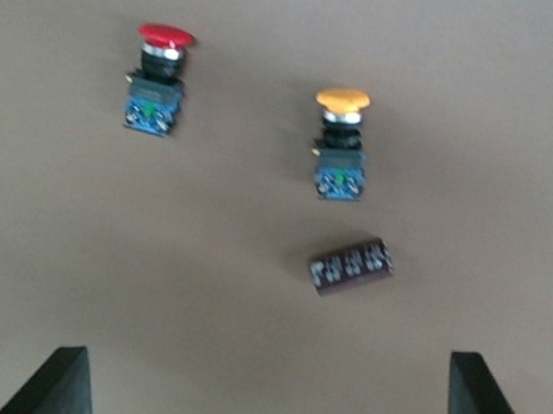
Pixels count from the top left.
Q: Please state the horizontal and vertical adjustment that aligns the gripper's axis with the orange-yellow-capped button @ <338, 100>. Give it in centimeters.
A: 3.0 to the right, 5.8 up
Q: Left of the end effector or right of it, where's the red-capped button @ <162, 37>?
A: left
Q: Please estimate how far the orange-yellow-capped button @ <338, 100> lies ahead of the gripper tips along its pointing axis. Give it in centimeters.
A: 29.0
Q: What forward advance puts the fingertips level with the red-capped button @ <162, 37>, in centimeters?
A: 28.9
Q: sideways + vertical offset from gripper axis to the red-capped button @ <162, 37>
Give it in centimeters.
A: 9.6 to the left, 10.3 up
